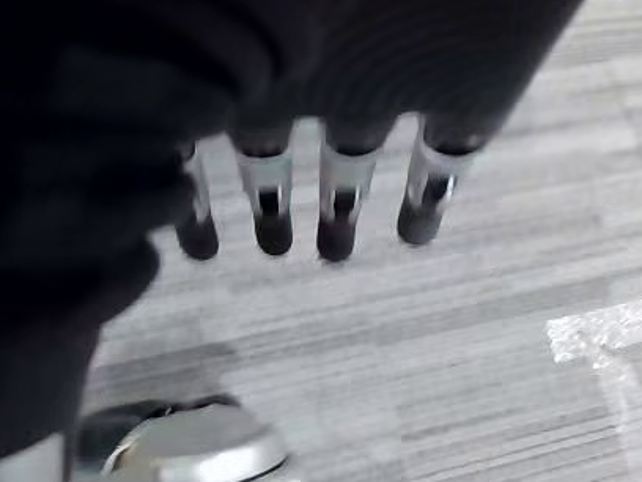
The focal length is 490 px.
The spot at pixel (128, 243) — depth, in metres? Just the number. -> 0.061
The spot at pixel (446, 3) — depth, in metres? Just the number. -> 0.067
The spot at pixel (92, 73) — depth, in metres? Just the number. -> 0.049
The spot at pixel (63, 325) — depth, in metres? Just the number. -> 0.059
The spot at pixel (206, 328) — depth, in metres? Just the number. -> 0.559
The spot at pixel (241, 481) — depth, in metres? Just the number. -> 0.247
